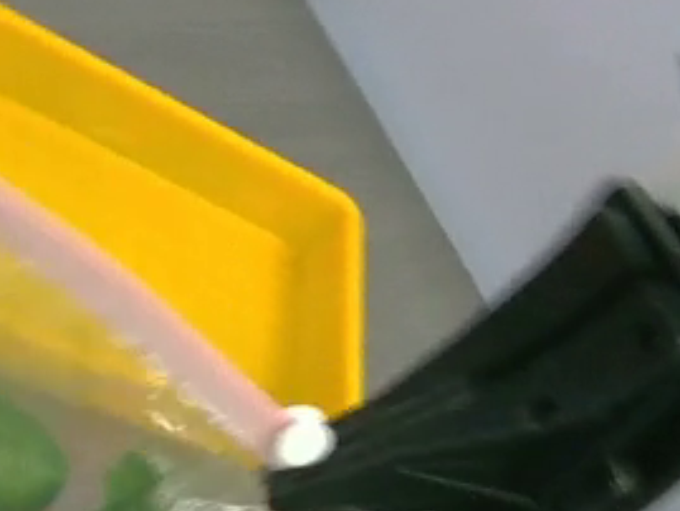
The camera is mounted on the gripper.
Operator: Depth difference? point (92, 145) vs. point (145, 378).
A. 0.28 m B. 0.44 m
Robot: B
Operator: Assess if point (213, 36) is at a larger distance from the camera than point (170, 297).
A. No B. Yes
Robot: B
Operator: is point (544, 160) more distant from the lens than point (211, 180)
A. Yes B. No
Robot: A
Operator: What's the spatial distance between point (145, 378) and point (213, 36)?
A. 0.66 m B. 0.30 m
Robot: A
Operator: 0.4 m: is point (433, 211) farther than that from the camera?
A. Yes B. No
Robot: A
